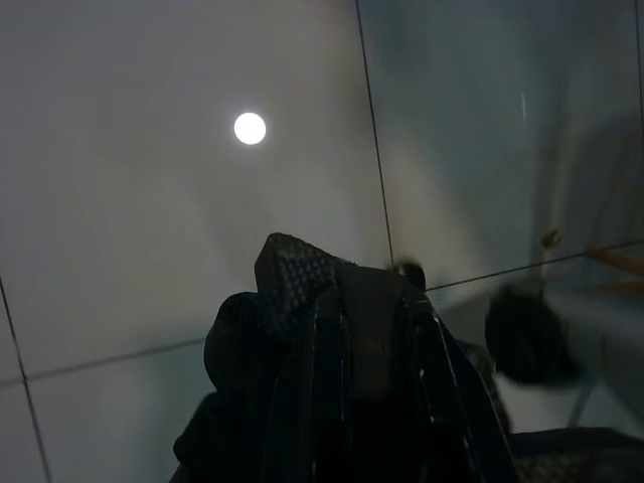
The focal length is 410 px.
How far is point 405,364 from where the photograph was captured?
0.084 meters

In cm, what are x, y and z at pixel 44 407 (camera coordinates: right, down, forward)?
(-38.8, 23.1, 55.4)

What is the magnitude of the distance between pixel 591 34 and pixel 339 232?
2.380 ft

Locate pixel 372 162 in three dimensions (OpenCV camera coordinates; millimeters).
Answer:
(75, -127, 691)

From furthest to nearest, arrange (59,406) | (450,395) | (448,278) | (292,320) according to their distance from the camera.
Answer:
(448,278) → (59,406) → (292,320) → (450,395)

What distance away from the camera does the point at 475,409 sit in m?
0.072

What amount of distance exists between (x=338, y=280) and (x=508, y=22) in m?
0.921

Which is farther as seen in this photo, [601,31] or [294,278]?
[601,31]

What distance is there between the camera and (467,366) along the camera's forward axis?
0.262 ft

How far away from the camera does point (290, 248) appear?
126mm

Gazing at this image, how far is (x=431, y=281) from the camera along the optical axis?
2.408 feet

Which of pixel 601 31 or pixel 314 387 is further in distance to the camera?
pixel 601 31

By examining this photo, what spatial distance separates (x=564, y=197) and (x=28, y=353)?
0.978 meters

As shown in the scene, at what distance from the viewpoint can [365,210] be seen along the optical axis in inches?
27.02

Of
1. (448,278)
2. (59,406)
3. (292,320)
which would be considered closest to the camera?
(292,320)

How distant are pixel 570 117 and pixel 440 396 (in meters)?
0.982

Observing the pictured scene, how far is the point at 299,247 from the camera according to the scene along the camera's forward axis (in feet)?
0.416

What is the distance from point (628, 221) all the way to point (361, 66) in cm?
69.6

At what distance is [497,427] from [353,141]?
2.086ft

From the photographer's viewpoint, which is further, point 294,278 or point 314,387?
point 294,278

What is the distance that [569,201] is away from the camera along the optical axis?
85.7 cm

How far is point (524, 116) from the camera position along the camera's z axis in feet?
2.739

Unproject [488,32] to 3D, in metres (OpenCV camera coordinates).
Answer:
(0.318, -0.408, 0.812)
